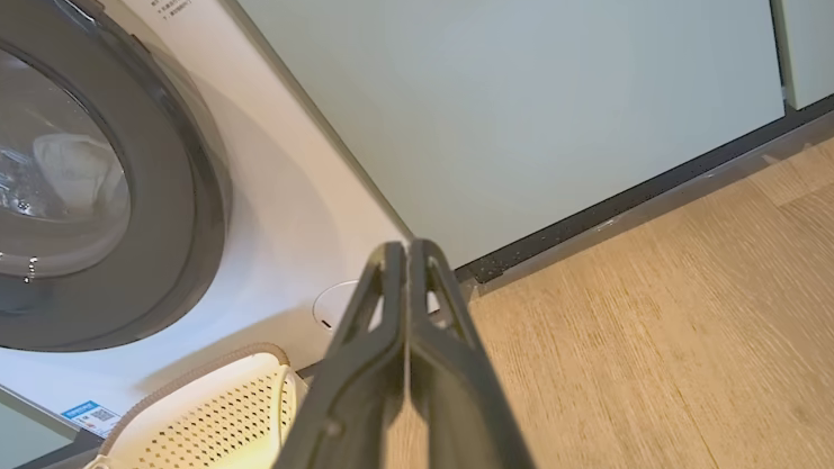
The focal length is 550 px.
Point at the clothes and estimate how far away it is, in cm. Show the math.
Location: (77, 164)
Opposite edges: (57, 133), (104, 201)
Span in pixels = √((104 − 57)² + (201 − 133)²) = 83 px
Physical span ≈ 8.1 cm
Depth = focal length × physical span ÷ span in pixels = 550 × 8.1 ÷ 83 = 53.7 cm
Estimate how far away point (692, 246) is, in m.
0.636
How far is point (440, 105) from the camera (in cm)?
53.9
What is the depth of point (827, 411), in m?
0.462
